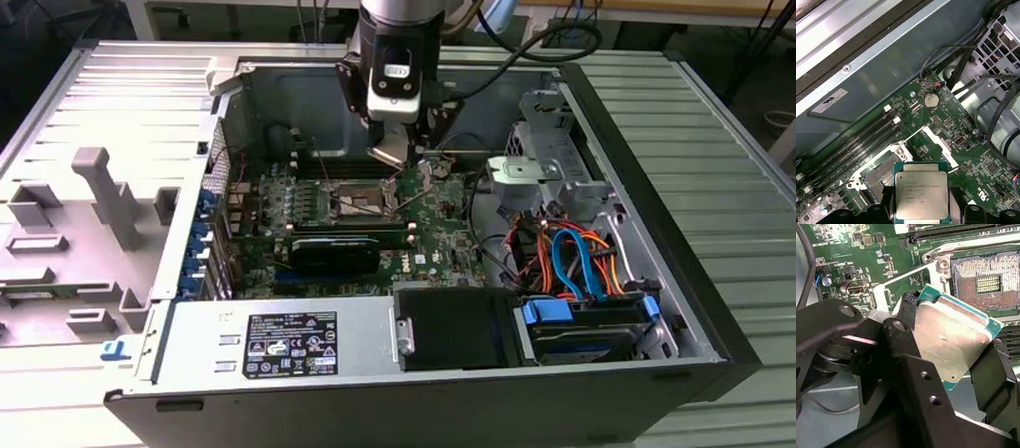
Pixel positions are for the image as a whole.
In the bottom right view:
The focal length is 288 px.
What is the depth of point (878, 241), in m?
0.221
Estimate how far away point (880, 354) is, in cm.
11.0
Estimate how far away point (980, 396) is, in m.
0.140
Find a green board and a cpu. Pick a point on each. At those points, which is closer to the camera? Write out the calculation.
Green board: at (845, 224), depth ≈ 21.6 cm
Cpu: at (953, 328), depth ≈ 14.5 cm
Comparison: 14.5 < 21.6
Closer to the camera: cpu
